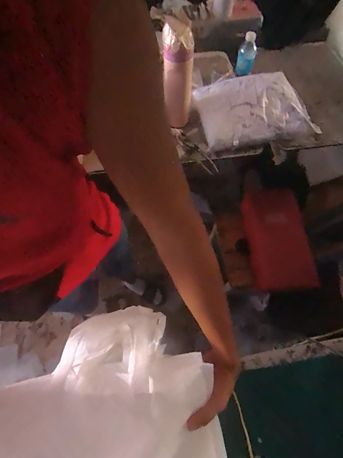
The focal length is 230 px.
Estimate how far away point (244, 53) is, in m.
0.792
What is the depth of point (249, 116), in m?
0.705
